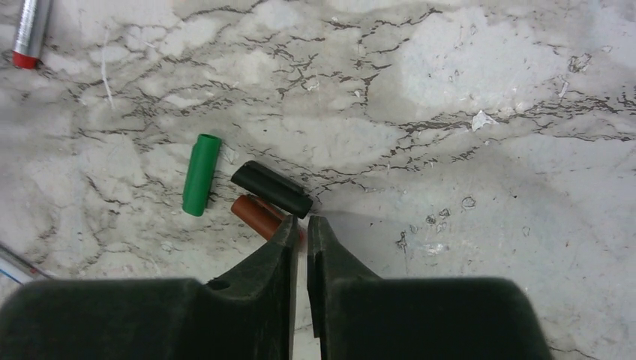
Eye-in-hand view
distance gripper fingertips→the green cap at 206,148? From the fingertips, the distance to the green cap at 206,148 comes to 0.06 m.
